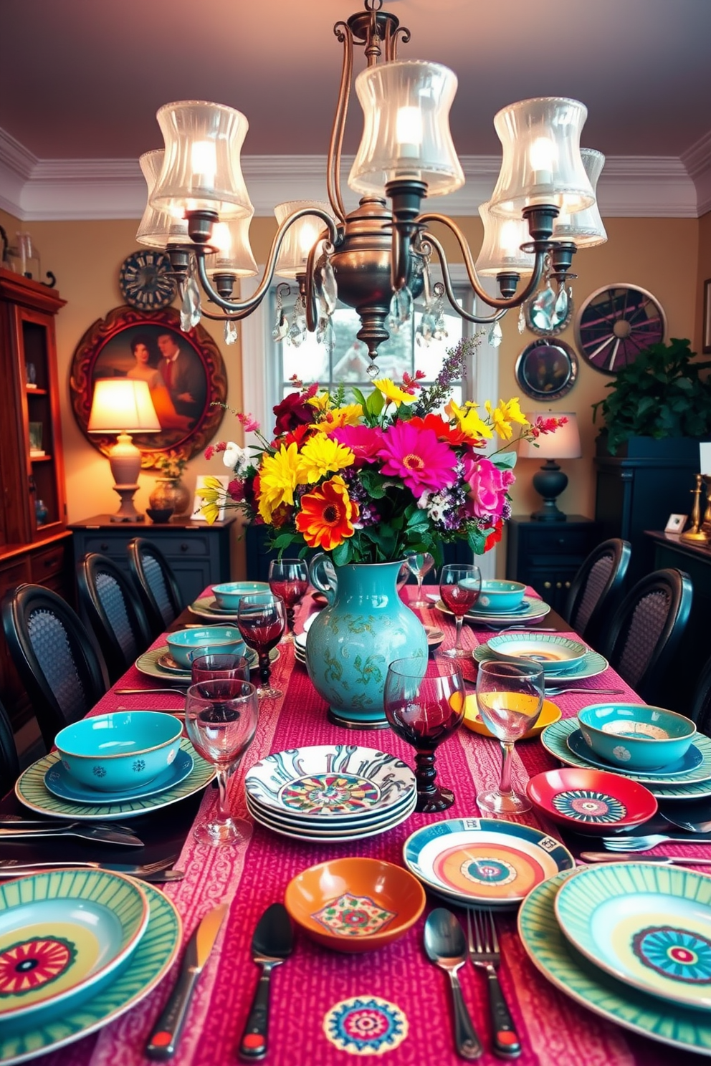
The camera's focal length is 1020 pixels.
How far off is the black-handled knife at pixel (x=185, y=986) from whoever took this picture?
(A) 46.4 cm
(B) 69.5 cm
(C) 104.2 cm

C

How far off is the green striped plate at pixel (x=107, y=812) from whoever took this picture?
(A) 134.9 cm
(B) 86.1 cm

A

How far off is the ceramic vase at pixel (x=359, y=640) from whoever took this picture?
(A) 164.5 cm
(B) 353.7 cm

A

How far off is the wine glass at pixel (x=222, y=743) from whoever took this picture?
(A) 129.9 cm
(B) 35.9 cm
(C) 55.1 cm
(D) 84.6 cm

A

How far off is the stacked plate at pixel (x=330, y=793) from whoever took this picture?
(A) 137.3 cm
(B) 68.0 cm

A

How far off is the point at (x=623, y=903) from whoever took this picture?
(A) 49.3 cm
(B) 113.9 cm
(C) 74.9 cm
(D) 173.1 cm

B

